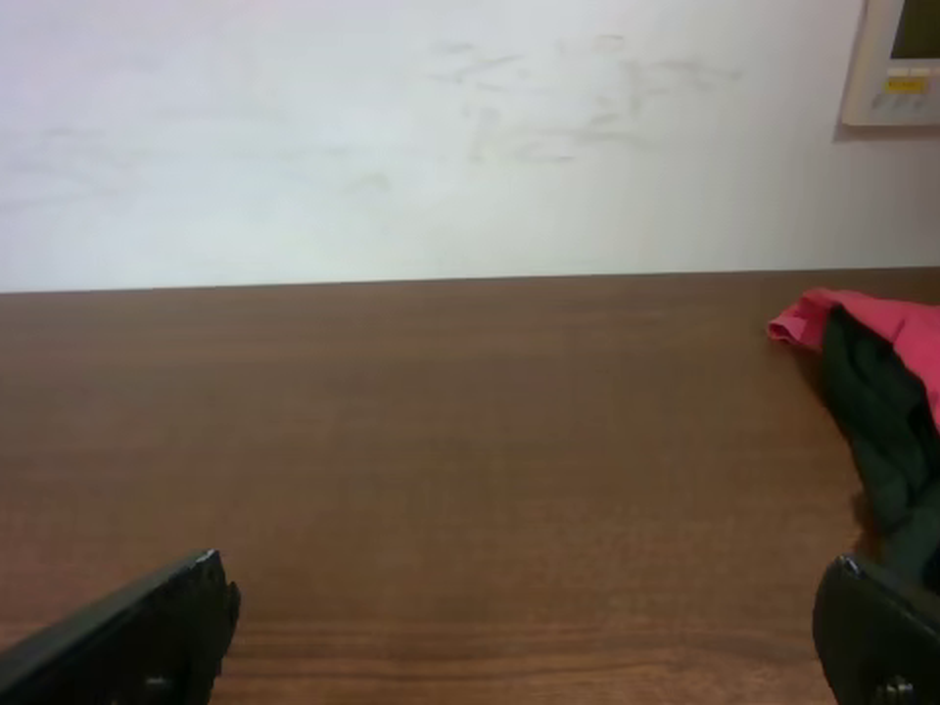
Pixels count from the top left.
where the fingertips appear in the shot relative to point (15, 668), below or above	Above
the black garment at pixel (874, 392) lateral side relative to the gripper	Right
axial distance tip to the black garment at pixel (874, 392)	0.279m
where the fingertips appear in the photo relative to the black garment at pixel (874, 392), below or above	Below
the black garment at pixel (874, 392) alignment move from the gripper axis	Right 0.218m, down 0.117m
